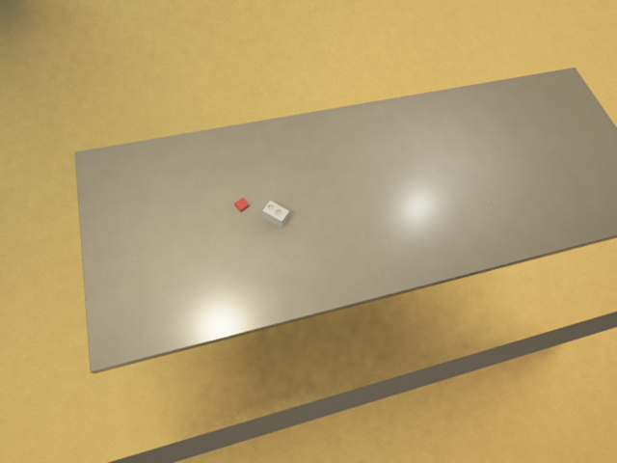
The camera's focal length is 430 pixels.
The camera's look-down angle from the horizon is 65°.
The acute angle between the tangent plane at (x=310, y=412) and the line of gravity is 90°.
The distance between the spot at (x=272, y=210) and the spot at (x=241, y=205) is 95 mm.
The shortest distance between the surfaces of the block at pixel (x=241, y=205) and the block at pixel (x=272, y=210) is 51 mm.
